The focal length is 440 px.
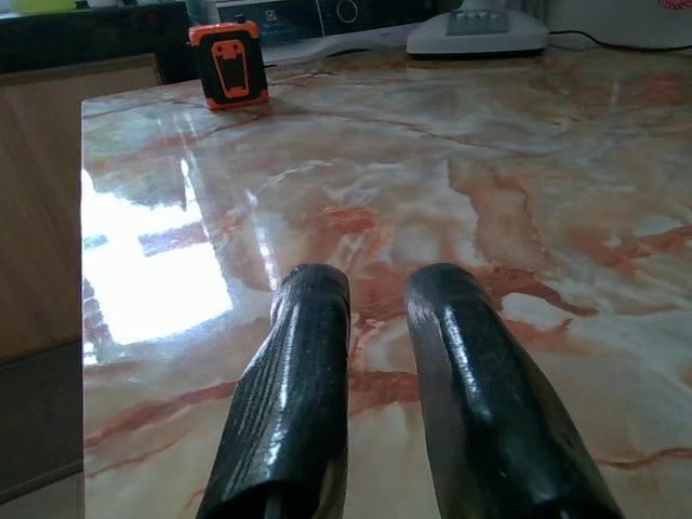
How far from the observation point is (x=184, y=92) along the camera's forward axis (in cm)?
65.7

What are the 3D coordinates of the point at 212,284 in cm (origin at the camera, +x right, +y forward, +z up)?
(-7.5, 23.8, -1.4)

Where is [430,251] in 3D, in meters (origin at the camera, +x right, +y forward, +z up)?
(0.046, 0.249, 0.004)

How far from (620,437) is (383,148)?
0.983 feet

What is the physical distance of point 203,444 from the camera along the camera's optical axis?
15.6 centimetres

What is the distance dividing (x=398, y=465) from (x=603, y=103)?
46.5cm

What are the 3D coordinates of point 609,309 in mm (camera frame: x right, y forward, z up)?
(118, 198, -23)

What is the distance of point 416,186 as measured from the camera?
0.32 metres

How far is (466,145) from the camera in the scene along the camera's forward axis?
38.5 cm

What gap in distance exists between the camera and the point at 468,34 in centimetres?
69.4

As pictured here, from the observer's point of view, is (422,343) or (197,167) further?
(197,167)

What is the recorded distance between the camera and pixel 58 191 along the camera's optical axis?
988 millimetres

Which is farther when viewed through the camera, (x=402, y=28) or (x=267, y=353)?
(x=402, y=28)

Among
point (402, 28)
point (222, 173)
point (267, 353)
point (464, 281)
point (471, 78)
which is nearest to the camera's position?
point (267, 353)

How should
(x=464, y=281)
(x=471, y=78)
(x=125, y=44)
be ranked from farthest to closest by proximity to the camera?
(x=125, y=44) > (x=471, y=78) > (x=464, y=281)

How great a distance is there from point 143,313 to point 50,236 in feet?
3.29

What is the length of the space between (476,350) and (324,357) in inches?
0.94

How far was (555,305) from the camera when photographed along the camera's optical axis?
0.20 metres

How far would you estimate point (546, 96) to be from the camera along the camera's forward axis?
1.630ft

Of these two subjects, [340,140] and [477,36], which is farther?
[477,36]

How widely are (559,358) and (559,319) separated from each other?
0.080 feet

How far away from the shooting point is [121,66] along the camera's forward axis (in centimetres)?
93.6

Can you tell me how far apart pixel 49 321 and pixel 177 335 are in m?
1.14
